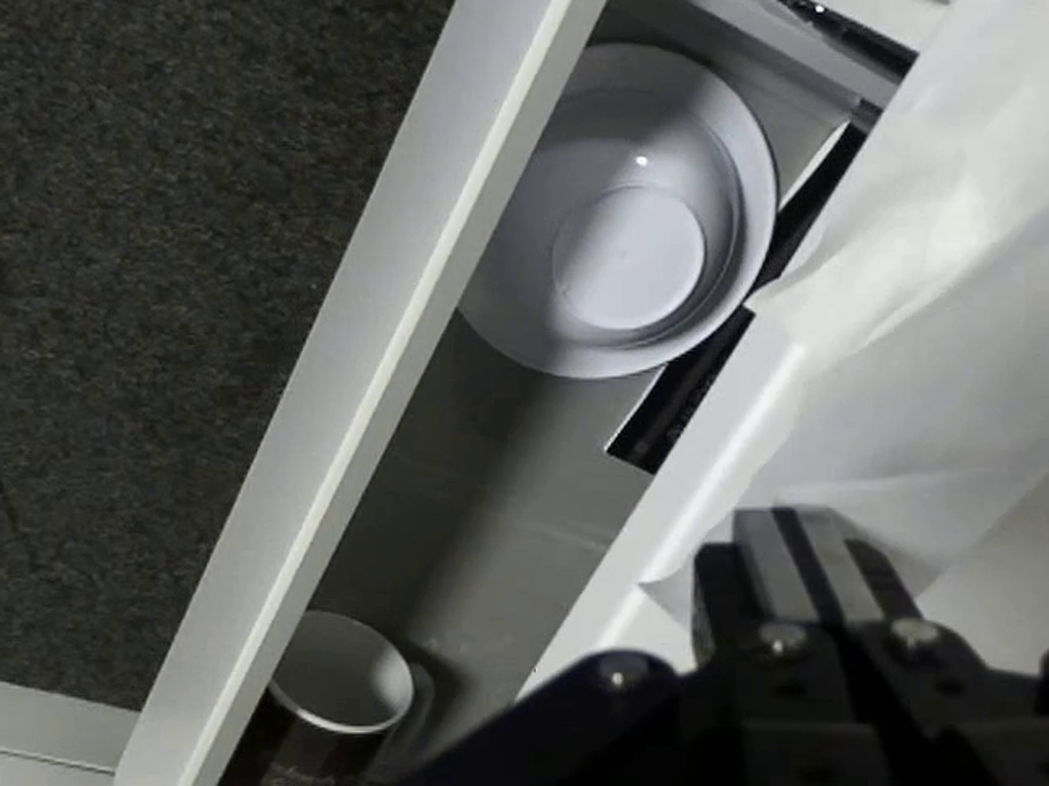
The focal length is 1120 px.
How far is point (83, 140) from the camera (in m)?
1.144
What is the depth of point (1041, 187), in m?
0.343
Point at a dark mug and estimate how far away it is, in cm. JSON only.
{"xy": [313, 728], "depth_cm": 56.2}
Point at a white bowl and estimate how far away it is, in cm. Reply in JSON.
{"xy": [631, 249], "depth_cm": 49.3}
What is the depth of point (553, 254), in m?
0.491
